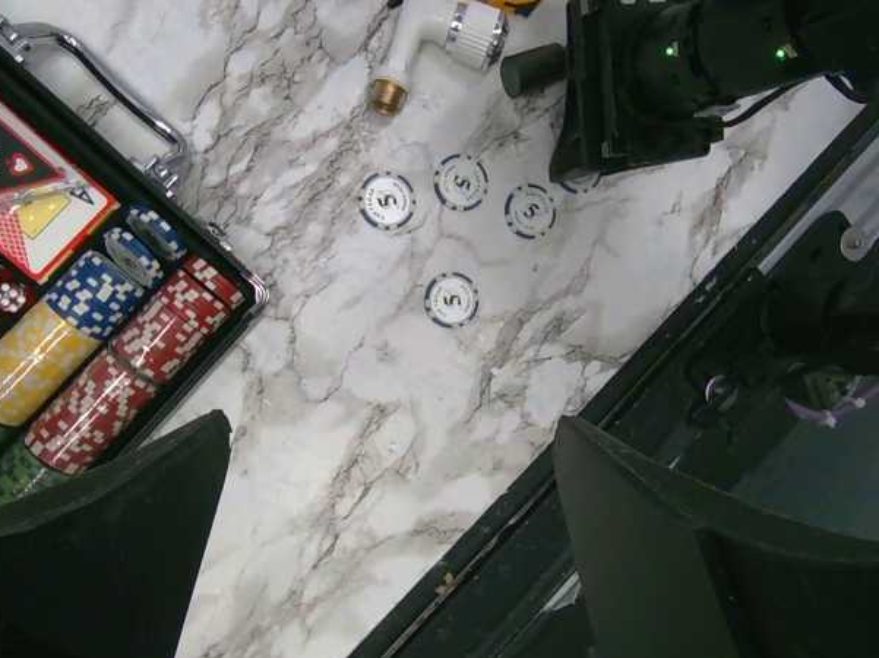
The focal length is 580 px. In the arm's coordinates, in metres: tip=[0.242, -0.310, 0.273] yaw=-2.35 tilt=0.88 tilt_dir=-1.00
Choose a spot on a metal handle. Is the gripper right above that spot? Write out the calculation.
Metal handle: at (166, 168)
Where the gripper would land: (313, 376)
Gap right in the image: about -0.090 m
Gap up in the image: about 0.128 m
Image right, in the arm's axes = (cos(yaw), sin(yaw)) = (cos(-2.35), sin(-2.35)) = (-0.703, -0.711)
Image up, in the arm's axes = (-sin(yaw), cos(yaw)) = (0.711, -0.703)
Move = gap right * image right + gap up * image up = -0.090 * (-0.703, -0.711) + 0.128 * (0.711, -0.703) = (0.154, -0.026) m
Goal = tip + move = (0.242, -0.310) + (0.154, -0.026) = (0.396, -0.336) m
Length of the move = sqrt(0.154^2 + (-0.026)^2) = 0.156 m
Lined up (within 0.02 m)? 0.156 >= 0.02, so no
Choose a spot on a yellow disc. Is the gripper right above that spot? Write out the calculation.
Yellow disc: at (41, 351)
Where the gripper would land: (313, 376)
Gap right in the image: about -0.153 m
Gap up in the image: about 0.019 m
Image right, in the arm's axes = (cos(yaw), sin(yaw)) = (cos(-2.35), sin(-2.35)) = (-0.703, -0.711)
Image up, in the arm's axes = (-sin(yaw), cos(yaw)) = (0.711, -0.703)
Move = gap right * image right + gap up * image up = -0.153 * (-0.703, -0.711) + 0.019 * (0.711, -0.703) = (0.121, 0.095) m
Goal = tip + move = (0.242, -0.310) + (0.121, 0.095) = (0.363, -0.215) m
Length of the move = sqrt(0.121^2 + 0.095^2) = 0.154 m
Lined up (within 0.02 m)? 0.154 >= 0.02, so no
